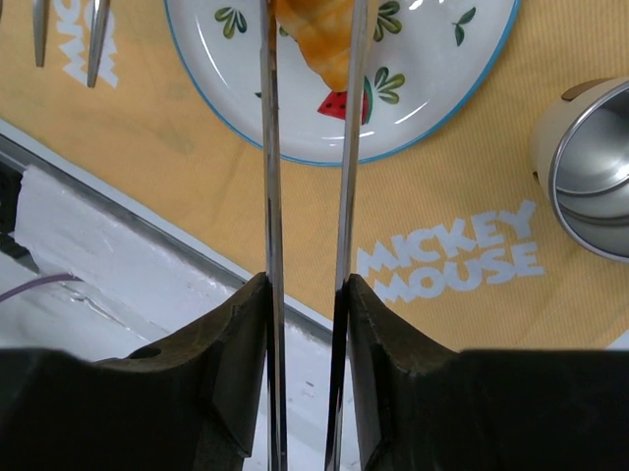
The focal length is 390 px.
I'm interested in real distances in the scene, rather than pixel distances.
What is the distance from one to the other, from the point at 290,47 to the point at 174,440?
233 millimetres

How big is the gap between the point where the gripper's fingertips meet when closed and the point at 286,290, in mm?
173

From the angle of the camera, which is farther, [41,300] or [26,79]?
[41,300]

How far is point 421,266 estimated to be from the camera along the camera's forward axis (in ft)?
0.908

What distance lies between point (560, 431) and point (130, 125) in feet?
1.102

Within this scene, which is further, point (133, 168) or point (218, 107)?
point (133, 168)

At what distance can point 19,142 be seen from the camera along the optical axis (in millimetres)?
342

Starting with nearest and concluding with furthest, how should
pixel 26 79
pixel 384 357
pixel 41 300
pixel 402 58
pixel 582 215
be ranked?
pixel 384 357
pixel 582 215
pixel 402 58
pixel 26 79
pixel 41 300

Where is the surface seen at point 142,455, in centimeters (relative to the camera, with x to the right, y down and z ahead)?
(-2.5, 3.1, 5.4)

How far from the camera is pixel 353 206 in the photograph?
256 mm

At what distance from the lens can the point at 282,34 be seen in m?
0.238

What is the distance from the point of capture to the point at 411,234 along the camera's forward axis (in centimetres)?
26.9

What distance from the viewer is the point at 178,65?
0.888 feet

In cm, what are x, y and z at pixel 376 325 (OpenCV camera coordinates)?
(1.3, 2.2, 9.2)

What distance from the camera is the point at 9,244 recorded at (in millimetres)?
422

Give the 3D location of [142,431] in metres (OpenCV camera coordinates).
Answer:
(-0.025, 0.028, 0.053)

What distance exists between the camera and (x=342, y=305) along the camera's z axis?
137 mm

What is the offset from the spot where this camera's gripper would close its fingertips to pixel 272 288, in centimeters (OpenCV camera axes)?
(-1.3, 0.2, -0.7)

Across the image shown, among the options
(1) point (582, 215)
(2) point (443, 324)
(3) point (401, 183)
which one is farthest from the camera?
(2) point (443, 324)

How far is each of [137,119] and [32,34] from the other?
10.4cm

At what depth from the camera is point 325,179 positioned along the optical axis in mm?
273

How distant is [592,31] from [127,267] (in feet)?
1.248

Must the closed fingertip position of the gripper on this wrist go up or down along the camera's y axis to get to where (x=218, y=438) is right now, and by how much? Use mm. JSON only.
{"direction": "down", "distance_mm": 24}

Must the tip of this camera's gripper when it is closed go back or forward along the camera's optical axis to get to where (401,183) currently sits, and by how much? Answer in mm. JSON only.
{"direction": "forward", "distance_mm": 108}

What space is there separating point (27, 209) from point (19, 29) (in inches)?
6.20

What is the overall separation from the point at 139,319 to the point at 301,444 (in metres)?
0.216

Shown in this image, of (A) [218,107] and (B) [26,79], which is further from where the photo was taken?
(B) [26,79]
